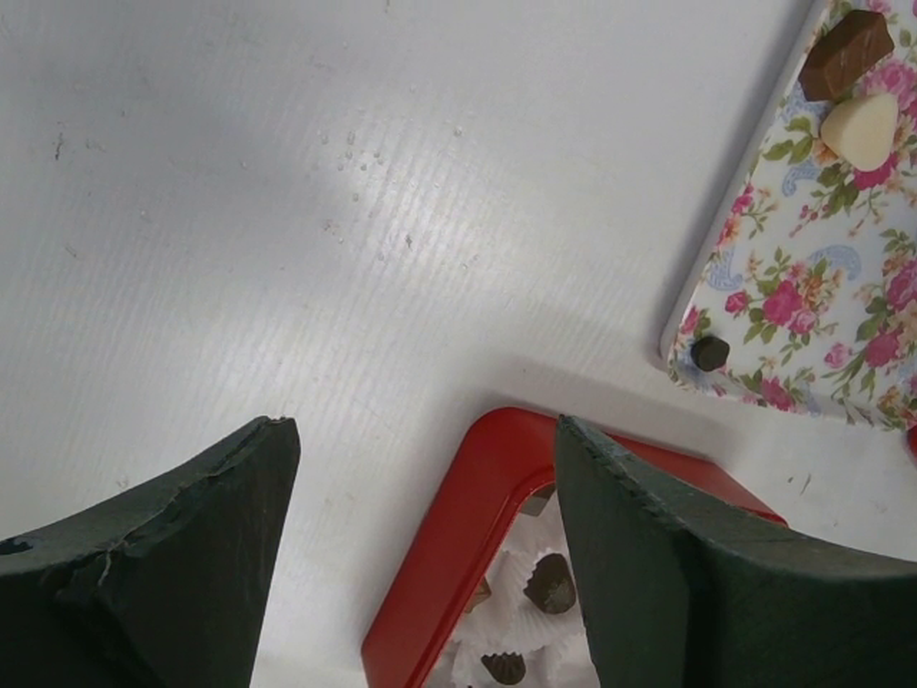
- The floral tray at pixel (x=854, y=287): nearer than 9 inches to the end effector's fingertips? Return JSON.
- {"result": false}
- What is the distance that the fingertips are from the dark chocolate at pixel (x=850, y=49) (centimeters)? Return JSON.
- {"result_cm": 26.5}
